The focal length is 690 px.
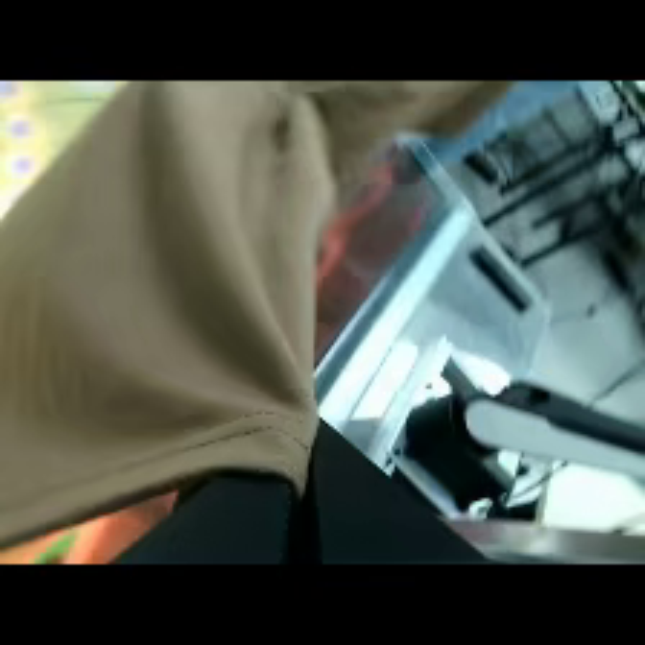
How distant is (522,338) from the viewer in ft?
3.754

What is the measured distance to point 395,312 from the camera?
0.955 meters

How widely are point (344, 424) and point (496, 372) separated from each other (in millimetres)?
338

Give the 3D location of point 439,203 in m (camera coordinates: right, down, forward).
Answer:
(0.233, -0.221, 1.168)

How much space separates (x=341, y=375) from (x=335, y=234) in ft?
0.743

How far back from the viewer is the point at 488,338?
3.536 feet

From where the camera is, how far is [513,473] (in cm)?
82.2

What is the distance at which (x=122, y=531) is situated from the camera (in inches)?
23.75

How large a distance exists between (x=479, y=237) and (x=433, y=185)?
0.121 m

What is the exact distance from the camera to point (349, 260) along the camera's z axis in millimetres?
959

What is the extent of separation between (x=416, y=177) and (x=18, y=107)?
2.202 feet

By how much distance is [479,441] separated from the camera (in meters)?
0.772

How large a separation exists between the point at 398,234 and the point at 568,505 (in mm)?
455

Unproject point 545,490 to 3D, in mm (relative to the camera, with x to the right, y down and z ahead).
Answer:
(323, 208, 912)

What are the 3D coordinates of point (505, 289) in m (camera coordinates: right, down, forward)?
(0.349, -0.076, 1.180)

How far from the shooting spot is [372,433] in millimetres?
824

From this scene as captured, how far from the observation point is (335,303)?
90.5 centimetres

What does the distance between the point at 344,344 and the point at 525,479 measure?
0.304 metres
